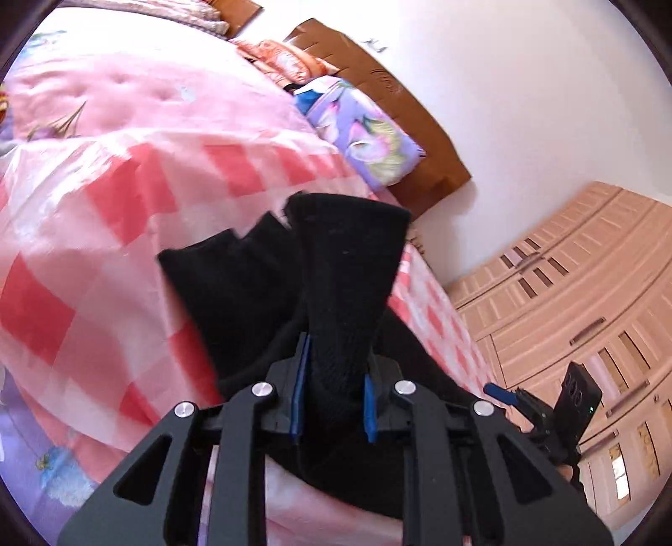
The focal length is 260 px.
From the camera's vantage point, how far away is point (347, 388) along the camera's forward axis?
88 mm

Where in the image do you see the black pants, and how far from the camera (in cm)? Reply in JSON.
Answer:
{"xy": [345, 269], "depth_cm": 8.0}

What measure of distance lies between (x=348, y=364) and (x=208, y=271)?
3.22 inches

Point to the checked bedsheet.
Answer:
(84, 235)

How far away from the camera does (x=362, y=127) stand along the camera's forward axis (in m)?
1.063

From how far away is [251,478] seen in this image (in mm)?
41

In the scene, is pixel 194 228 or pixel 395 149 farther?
pixel 395 149

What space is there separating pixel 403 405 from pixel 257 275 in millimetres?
98

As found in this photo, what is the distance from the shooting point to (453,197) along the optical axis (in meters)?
1.707

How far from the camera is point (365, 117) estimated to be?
1.057 metres

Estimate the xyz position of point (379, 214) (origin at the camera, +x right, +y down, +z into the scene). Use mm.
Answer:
(13, -18, 75)

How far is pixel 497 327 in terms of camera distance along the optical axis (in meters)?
1.192

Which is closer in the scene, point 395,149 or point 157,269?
point 157,269

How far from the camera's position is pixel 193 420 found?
0.058 metres

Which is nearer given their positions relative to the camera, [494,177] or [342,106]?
[342,106]

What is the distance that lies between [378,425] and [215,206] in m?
0.179

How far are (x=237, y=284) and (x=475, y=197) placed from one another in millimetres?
1966

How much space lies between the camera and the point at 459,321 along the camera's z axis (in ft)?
2.101

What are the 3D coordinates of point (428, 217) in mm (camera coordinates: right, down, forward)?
(700, -438, 1822)
